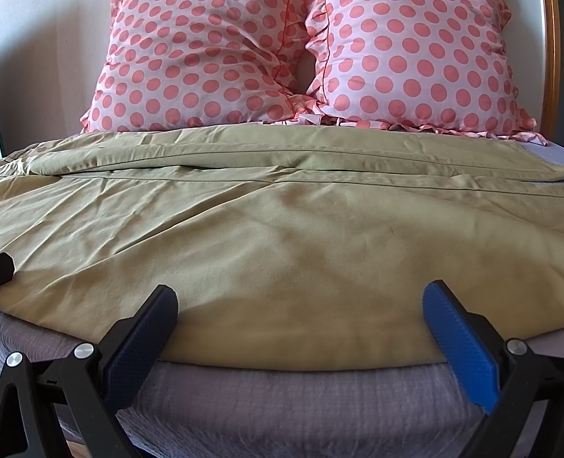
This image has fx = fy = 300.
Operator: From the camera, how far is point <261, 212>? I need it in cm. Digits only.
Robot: 19.4
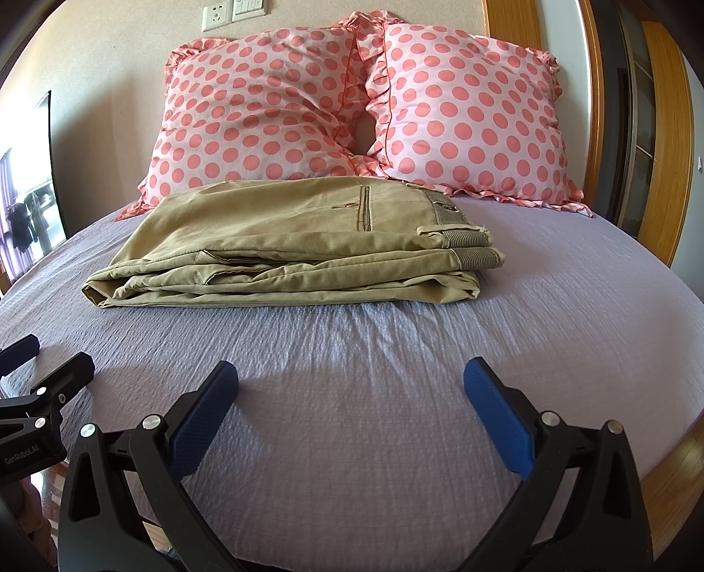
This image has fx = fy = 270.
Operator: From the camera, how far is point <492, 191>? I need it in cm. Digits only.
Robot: 40.1
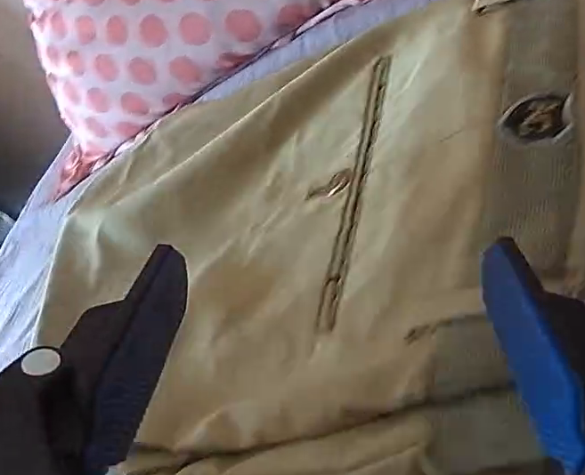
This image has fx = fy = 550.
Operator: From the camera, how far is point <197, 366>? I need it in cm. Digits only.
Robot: 23.2
